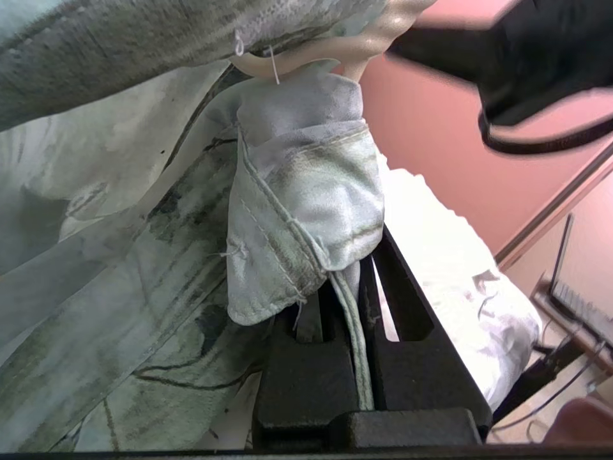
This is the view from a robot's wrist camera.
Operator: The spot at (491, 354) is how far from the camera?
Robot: That's 99.8 cm.
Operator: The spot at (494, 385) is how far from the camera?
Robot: That's 96.9 cm.
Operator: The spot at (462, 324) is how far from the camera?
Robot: That's 100.4 cm.
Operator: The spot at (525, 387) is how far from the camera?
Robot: That's 115.0 cm.
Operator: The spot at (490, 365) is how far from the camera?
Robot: That's 97.4 cm.
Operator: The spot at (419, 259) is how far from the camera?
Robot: That's 102.2 cm.
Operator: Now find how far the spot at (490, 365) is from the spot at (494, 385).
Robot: Around 4.8 cm.
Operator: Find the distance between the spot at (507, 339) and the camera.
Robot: The spot at (507, 339) sits about 112.5 cm away.
